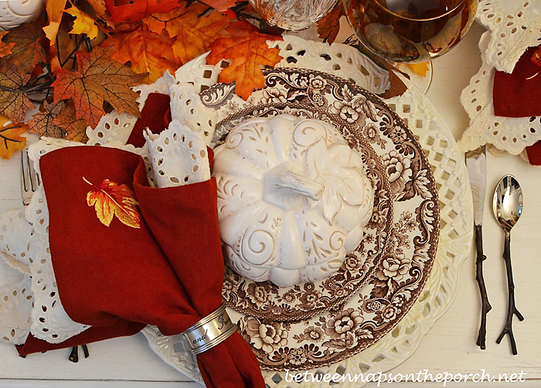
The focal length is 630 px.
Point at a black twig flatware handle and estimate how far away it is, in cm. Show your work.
Position in the image: (481, 287)
Edges: (478, 225), (484, 348)
Span in the image = √((484 − 478)² + (348 − 225)²) = 123 px
Real span ≈ 11.8 cm
Distance from the camera = focal length × real span / span in the image = 630 × 11.8 / 123 = 60.4 cm
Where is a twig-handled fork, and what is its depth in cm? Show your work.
Position in the image: (28, 177)
Edges: (26, 147), (29, 202)
Span in the image = √((29 − 26)² + (202 − 147)²) = 55 px
Real span ≈ 5.2 cm
Distance from the camera = focal length × real span / span in the image = 630 × 5.2 / 55 = 59.6 cm
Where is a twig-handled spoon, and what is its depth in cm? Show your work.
Position in the image: (508, 220)
Edges: (506, 175), (514, 353)
Span in the image = √((514 − 506)² + (353 − 175)²) = 178 px
Real span ≈ 17.4 cm
Distance from the camera = focal length × real span / span in the image = 630 × 17.4 / 178 = 61.6 cm
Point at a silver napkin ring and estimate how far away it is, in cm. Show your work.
Position in the image: (209, 331)
Edges: (189, 344), (229, 318)
Span in the image = √((229 − 189)² + (344 − 318)²) = 48 px
Real span ≈ 3.9 cm
Distance from the camera = focal length × real span / span in the image = 630 × 3.9 / 48 = 51.2 cm
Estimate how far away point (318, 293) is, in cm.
56.2
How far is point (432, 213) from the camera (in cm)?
57.5
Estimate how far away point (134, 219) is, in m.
0.515
